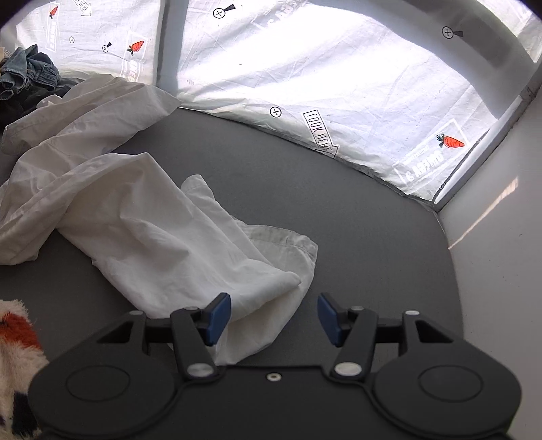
**Question:** hey which is further back, the printed white sheet at pixel <338, 84> or pixel <84, 275>
**Answer:** the printed white sheet at pixel <338, 84>

**Question:** Is the camera more than 0.32 m away from pixel <388, 134>? Return a boolean.
**Answer:** true

**Question:** Of pixel <299, 393> and pixel <188, 54>, is the latter farther from the camera? Return a boolean.
**Answer:** true

**Question:** How far into the scene is pixel <92, 312>, counting from the camera (m)?
**Answer:** 0.262 m

**Question:** In three-dimensional space, how far apart are pixel <299, 393> and pixel <388, 134> (m)?
**Answer:** 0.624 m

**Question:** Check whether the distance from the camera to pixel <222, 197> is below 0.2 m. Return a boolean.
**Answer:** false

**Question:** How far apart are the printed white sheet at pixel <338, 84> and pixel <188, 54> in real space, point to point (m)?
**Answer:** 0.365 m

**Question:** Need depth of pixel <387, 236> from the camera. (Unit: m)
**Answer:** 0.503 m

